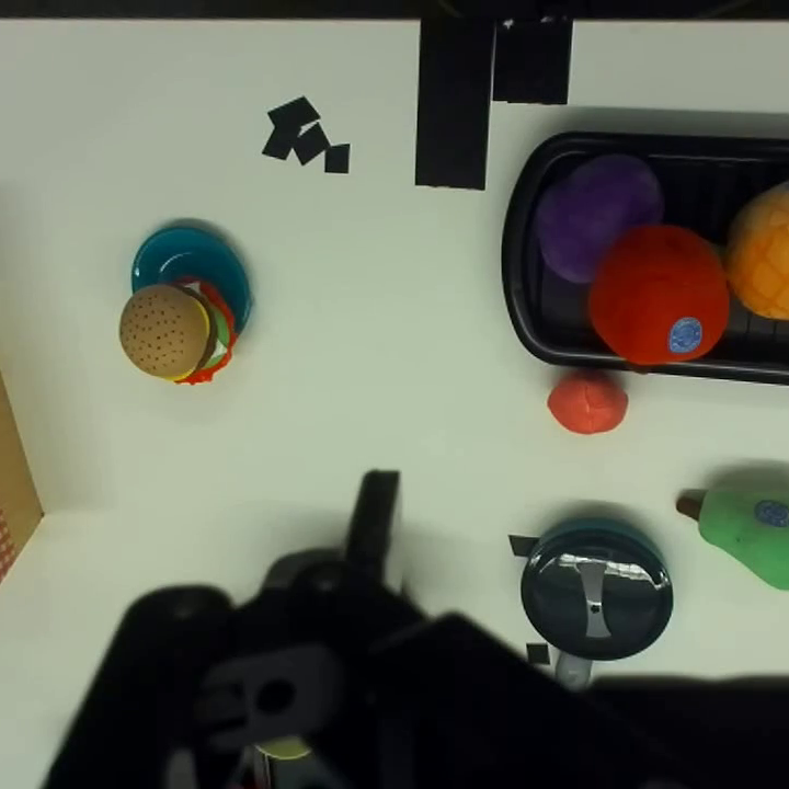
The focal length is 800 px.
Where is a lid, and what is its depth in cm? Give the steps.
Location: (598, 595)
Edges: (522, 589), (671, 589)
Size in pixels = 671 - 522 = 149 px
Physical size ~ 11.1 cm
Depth = focal length * physical size / size in pixels = 800 * 11.1 / 149 = 59.6 cm
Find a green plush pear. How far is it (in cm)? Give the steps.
Location: (764, 527)
Edges: (733, 555), (776, 494)
Size in pixels = sqrt((776 - 733)**2 + (555 - 494)**2) = 75 px
Physical size ~ 5.1 cm
Depth = focal length * physical size / size in pixels = 800 * 5.1 / 75 = 54.4 cm
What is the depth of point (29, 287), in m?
0.651
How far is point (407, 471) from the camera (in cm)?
63.7
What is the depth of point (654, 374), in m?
0.569
